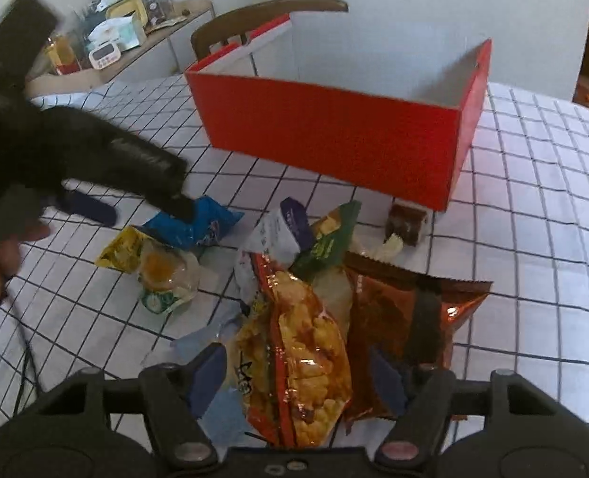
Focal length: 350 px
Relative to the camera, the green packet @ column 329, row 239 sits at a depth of 21.7 centimeters.
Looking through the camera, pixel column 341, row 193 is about 32.5 centimeters away.
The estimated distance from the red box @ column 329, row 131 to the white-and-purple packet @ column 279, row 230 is 9.9 centimeters.
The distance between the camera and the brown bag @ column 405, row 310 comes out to 17.3 centimeters.
